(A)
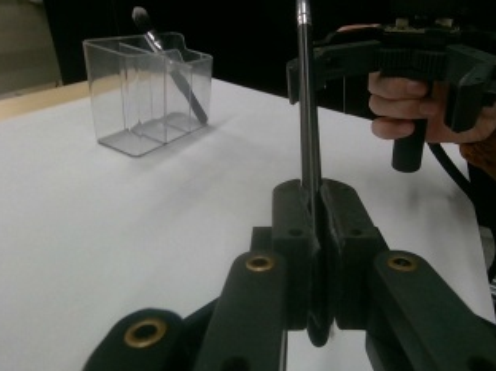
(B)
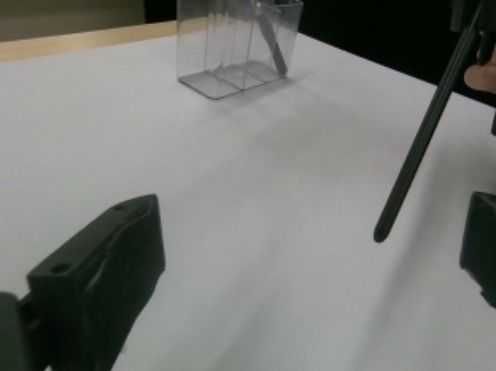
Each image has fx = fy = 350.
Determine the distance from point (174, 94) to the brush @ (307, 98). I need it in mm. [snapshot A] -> 279 millimetres
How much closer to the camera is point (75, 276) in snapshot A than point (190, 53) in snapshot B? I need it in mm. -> 115 millimetres
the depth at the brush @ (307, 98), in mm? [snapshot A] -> 116 millimetres
